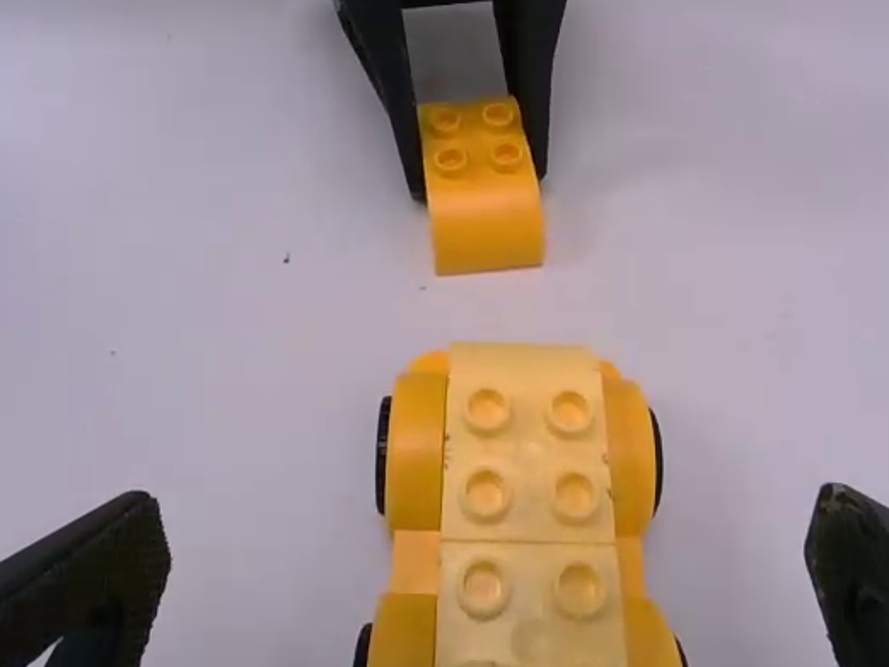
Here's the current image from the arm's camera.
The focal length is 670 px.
Compared with the yellow car, does the yellow block at pixel (480,169) need the focus ring turned more toward minimum focus?

no

Is it correct to say that the yellow block at pixel (480,169) sits farther from the camera than the yellow car?

yes

Suppose the gripper picks items starting from the bottom of the frame and working up. Which of the yellow block at pixel (480,169) or the yellow car does it pick second?

the yellow block

